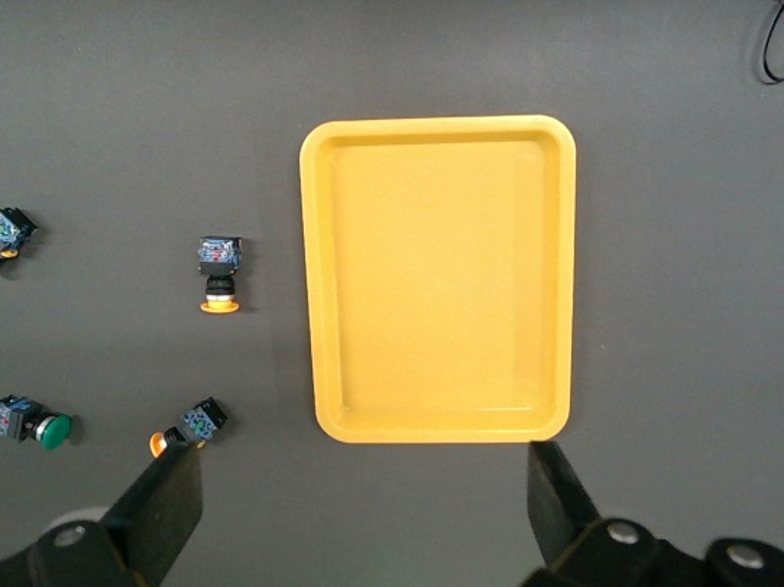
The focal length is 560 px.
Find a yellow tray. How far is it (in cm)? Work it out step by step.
Pixel: (439, 219)
Opposite edges: (438, 119), (438, 441)
Apparent span = 441 - 119 = 322 px
Actual span ≈ 33.0 cm
Distance = focal length * actual span / apparent span = 560 * 33.0 / 322 = 57.4 cm
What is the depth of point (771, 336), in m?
0.575
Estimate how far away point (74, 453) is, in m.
0.656
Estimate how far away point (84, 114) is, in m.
0.584
